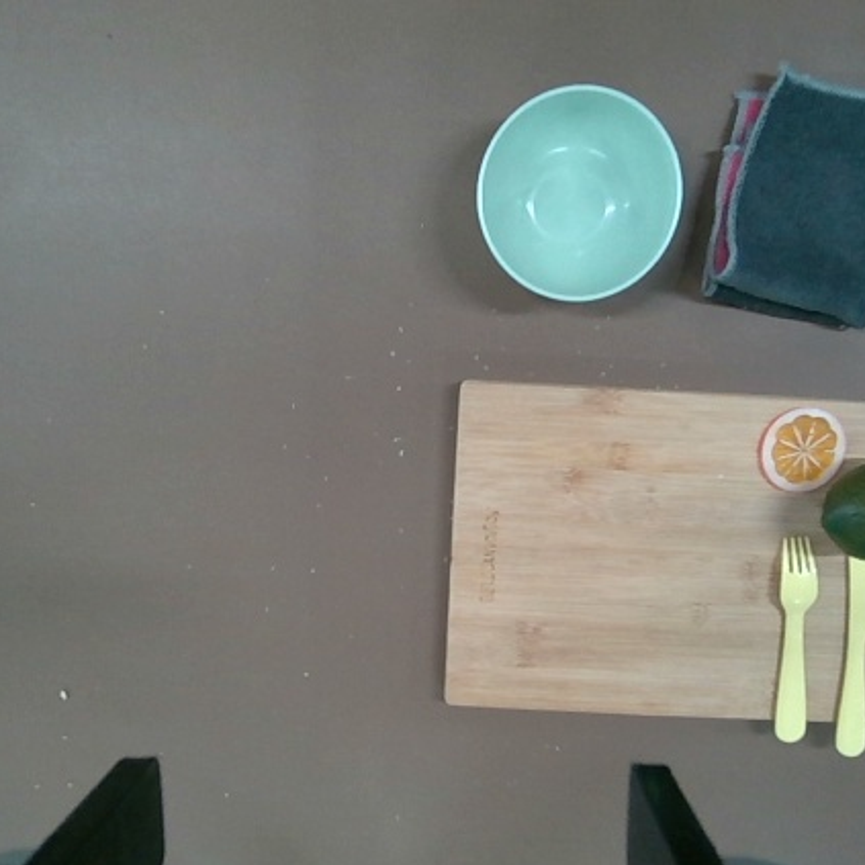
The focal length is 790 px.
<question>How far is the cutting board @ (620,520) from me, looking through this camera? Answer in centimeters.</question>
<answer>Approximately 54.7 centimeters.</answer>
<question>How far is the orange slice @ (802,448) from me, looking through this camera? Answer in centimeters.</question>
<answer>Approximately 52.8 centimeters.</answer>
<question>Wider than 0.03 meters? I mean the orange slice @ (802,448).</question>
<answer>yep</answer>
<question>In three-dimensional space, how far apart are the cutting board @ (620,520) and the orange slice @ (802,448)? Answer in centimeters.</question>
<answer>Around 13.0 centimeters.</answer>
